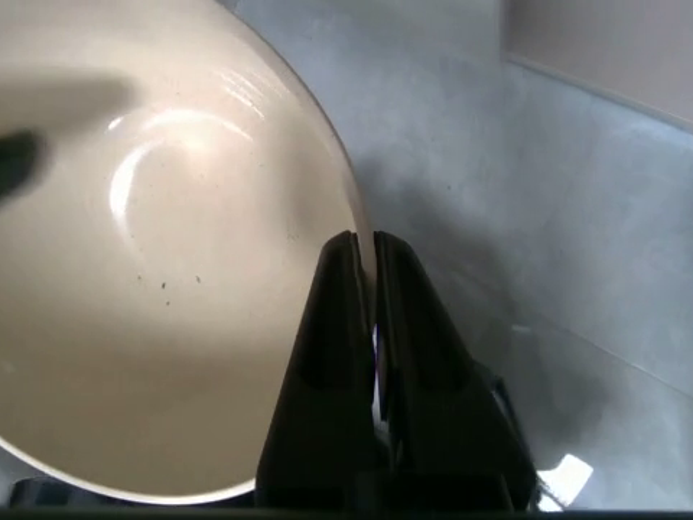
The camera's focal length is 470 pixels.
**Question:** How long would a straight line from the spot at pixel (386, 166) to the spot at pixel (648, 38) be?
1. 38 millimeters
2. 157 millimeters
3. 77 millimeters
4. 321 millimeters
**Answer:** 4.

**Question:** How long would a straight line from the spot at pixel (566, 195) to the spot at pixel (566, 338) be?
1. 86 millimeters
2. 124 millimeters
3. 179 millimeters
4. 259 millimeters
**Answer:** 3.

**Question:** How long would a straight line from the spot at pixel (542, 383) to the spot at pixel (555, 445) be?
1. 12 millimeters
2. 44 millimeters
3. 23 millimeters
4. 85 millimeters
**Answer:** 4.

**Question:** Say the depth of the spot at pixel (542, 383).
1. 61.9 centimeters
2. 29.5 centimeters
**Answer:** 1.

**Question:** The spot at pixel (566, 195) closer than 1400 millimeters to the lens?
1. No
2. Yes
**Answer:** 2.

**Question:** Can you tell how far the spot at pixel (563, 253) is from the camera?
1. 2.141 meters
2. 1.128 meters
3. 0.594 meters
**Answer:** 3.

